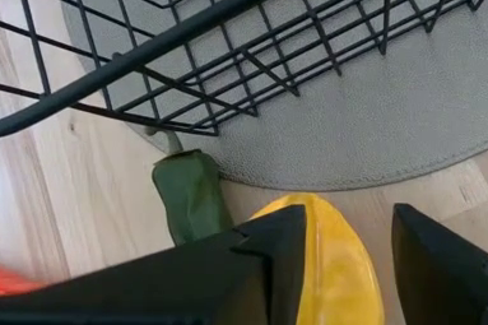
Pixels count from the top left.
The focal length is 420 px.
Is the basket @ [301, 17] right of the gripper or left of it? left
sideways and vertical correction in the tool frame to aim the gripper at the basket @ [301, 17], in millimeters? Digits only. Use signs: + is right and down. (-12, -51)
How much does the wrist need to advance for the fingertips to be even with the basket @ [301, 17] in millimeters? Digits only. 50
